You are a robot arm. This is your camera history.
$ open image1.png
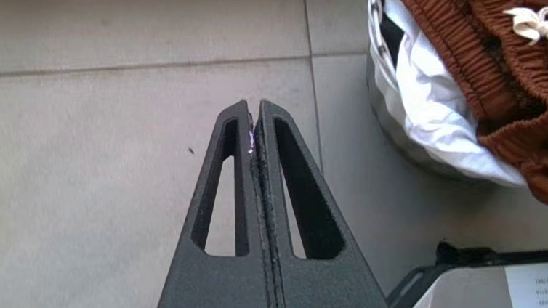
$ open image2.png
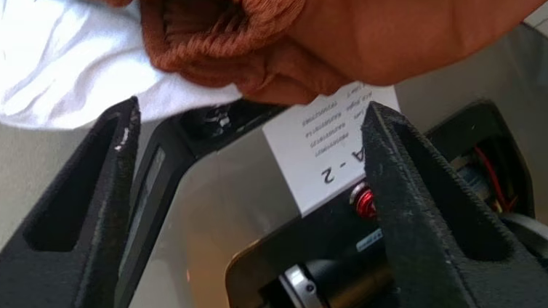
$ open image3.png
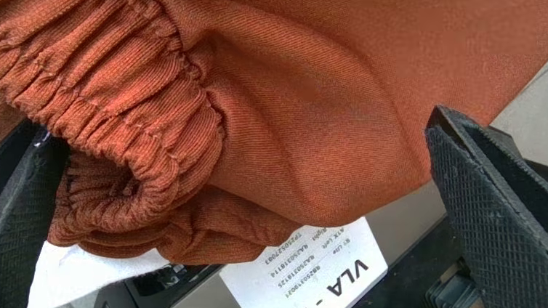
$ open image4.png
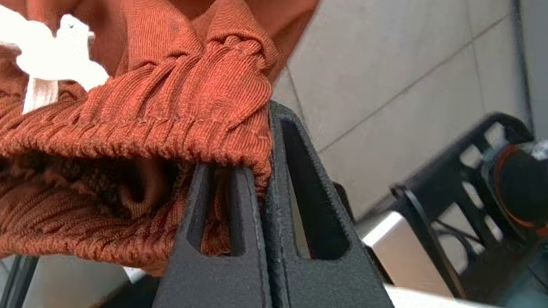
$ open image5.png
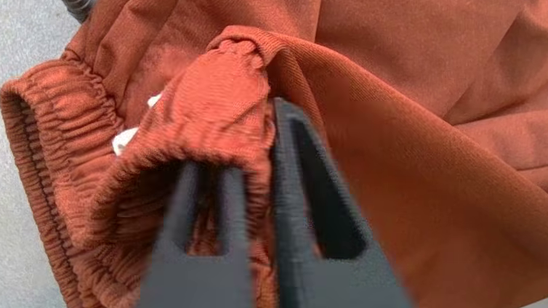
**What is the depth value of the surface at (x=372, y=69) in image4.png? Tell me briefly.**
Maybe 112.8 centimetres.

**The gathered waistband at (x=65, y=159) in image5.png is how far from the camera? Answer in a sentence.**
The camera is 19.8 centimetres from the gathered waistband at (x=65, y=159) in image5.png.

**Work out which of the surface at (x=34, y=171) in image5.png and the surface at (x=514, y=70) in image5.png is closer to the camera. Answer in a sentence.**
The surface at (x=34, y=171) in image5.png sits closer.

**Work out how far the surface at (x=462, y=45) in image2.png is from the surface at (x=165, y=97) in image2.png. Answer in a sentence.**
I get 13.0 centimetres.

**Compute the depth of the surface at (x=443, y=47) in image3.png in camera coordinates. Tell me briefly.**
Roughly 18.4 centimetres.

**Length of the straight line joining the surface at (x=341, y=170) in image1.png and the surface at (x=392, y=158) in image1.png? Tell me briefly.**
Looks like 8.3 centimetres.

